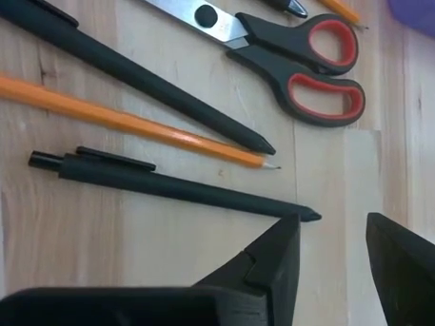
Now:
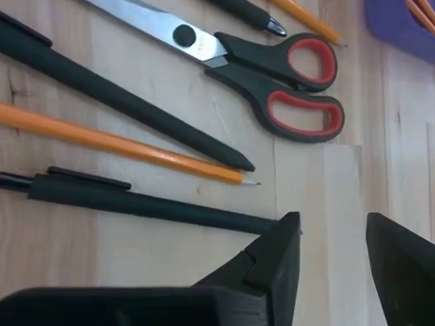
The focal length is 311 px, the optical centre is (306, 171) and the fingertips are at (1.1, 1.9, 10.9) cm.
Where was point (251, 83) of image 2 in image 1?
[272, 65]
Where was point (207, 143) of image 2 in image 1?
[228, 125]
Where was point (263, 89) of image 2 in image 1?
[283, 72]
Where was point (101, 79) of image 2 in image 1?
[126, 60]
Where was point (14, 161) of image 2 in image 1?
[45, 140]
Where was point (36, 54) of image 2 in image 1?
[63, 34]
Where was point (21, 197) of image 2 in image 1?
[53, 176]
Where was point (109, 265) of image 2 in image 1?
[134, 246]
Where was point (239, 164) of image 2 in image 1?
[260, 148]
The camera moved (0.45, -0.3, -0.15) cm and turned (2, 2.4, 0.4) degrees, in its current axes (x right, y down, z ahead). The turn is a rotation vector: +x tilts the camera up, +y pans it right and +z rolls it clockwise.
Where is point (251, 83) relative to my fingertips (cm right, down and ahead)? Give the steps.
Same point in image 1: (272, 65)
Lens distortion: small
With the camera's turn undone = (272, 65) rotated by (-2, -2.4, -0.4) degrees = (259, 77)
Shift in x = 259 - 251 = 8 px, too small to triangulate
Depth by eye ≈ 17.6 cm
Right of the camera = (x - centre x) × depth / focal length = (251 - 306) × 17.6 / 311 = -3.1 cm
Down from the camera = (y - centre y) × depth / focal length = (83 - 171) × 17.6 / 311 = -5.0 cm
From the fingertips = (right, down, depth) - fingertips = (-3.1, -5.0, 17.6) - (1.1, 1.9, 10.9) = (-4.2, -6.9, 6.7) cm
Between the fingers? no
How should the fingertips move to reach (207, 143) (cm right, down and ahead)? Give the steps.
Same point in image 1: (228, 125)
Lens distortion: small
With the camera's turn undone = (228, 125) rotated by (-2, -2.4, -0.4) degrees = (214, 136)
Shift in x = 214 - 207 = 7 px, too small to triangulate
Depth by eye ≈ 15.9 cm
Right of the camera = (x - centre x) × depth / focal length = (207 - 306) × 15.9 / 311 = -5.1 cm
Down from the camera = (y - centre y) × depth / focal length = (143 - 171) × 15.9 / 311 = -1.4 cm
From the fingertips = (right, down, depth) - fingertips = (-5.1, -1.4, 15.9) - (1.1, 1.9, 10.9) = (-6.2, -3.3, 5.0) cm
Between the fingers? no
